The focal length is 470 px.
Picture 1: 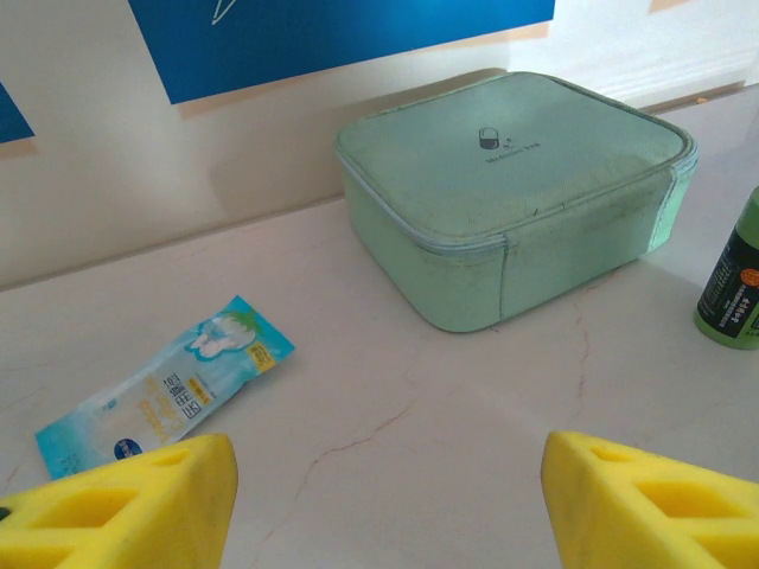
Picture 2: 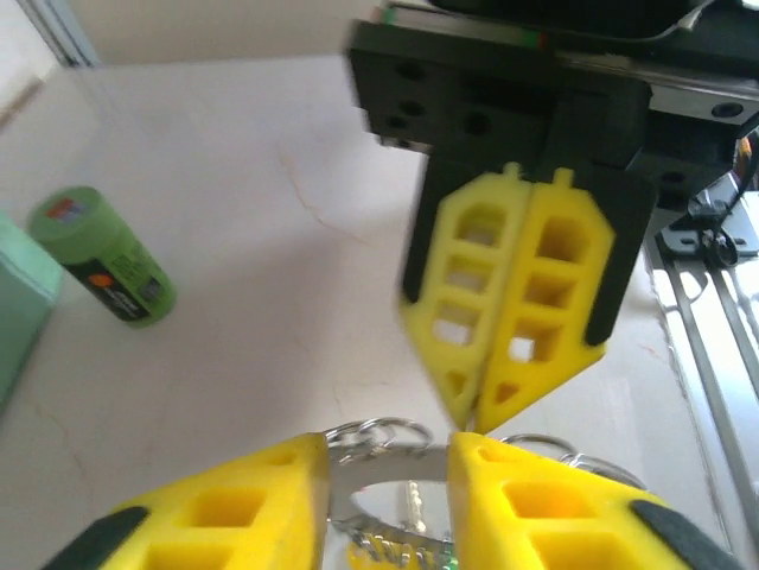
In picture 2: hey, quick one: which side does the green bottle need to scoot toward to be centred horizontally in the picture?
right
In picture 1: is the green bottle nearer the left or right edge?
right
